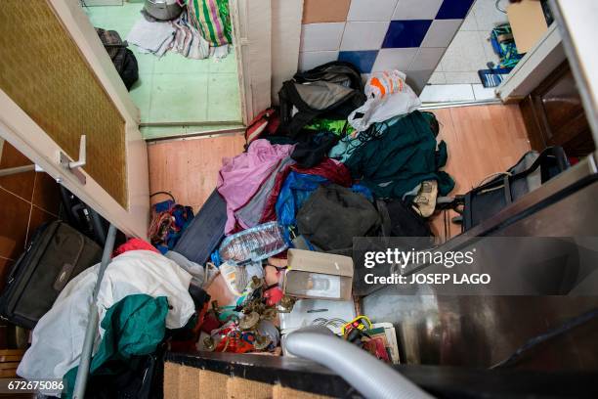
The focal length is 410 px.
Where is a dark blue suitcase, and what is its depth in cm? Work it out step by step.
Location: (204, 231)
Edge pixels: (189, 259), (222, 198)
Span in the image = √((222 − 189)² + (259 − 198)²) = 69 px
True span ≈ 35.0 cm
Distance from the camera = focal length × true span ÷ span in the image = 410 × 35.0 ÷ 69 = 208.0 cm
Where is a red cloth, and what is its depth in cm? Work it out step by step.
Location: (319, 169)
Edge pixels: (264, 206), (343, 164)
Span in the image = √((343 − 264)² + (206 − 164)²) = 89 px
True span ≈ 45.2 cm
Distance from the camera = focal length × true span ÷ span in the image = 410 × 45.2 ÷ 89 = 208.2 cm
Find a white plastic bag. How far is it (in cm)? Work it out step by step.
Location: (384, 100)
Edge pixels: (351, 124), (406, 84)
Span in the image = √((406 − 351)² + (124 − 84)²) = 68 px
True span ≈ 34.5 cm
Distance from the camera = focal length × true span ÷ span in the image = 410 × 34.5 ÷ 68 = 208.0 cm
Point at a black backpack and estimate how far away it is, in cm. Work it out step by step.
Location: (320, 96)
Edge pixels: (280, 115), (361, 75)
Span in the image = √((361 − 280)² + (115 − 75)²) = 90 px
True span ≈ 44.3 cm
Distance from the camera = focal length × true span ÷ span in the image = 410 × 44.3 ÷ 90 = 201.8 cm
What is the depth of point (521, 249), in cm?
118.8
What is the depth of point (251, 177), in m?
2.031
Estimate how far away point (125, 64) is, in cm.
237.8
